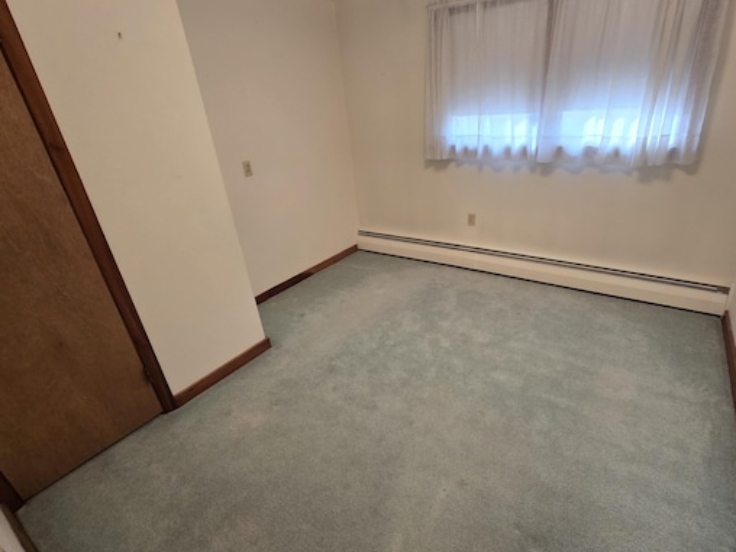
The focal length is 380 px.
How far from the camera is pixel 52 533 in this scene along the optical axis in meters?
1.51

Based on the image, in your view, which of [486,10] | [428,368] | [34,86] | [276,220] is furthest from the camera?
[276,220]

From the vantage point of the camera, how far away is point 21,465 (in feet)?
5.34

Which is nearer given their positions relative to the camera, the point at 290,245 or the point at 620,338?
the point at 620,338

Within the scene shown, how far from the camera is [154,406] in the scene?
2.00 m

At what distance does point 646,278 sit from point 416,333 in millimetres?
1693

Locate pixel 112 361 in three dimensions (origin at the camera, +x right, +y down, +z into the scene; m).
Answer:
(-1.12, 0.38, 1.81)

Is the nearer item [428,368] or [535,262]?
[428,368]

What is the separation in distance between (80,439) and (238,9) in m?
2.67

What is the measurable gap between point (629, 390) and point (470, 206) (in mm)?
1880

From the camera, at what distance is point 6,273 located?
1505 mm

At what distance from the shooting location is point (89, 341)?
68.2 inches

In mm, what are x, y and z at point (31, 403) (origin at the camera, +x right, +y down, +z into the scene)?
(-1305, 500, 1622)

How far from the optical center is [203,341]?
6.96 ft

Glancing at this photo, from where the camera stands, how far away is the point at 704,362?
6.20 ft

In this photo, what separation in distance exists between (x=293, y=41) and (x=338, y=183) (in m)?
1.17

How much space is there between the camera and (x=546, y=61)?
2.41m

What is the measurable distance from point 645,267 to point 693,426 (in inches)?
51.5

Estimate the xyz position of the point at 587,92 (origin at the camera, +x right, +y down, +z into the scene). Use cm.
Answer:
(141, -118, 230)

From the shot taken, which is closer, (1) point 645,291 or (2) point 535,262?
(1) point 645,291

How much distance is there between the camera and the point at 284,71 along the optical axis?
3.01 metres

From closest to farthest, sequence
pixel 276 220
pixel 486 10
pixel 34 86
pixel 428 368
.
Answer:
pixel 34 86, pixel 428 368, pixel 486 10, pixel 276 220

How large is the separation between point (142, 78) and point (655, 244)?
10.0 feet
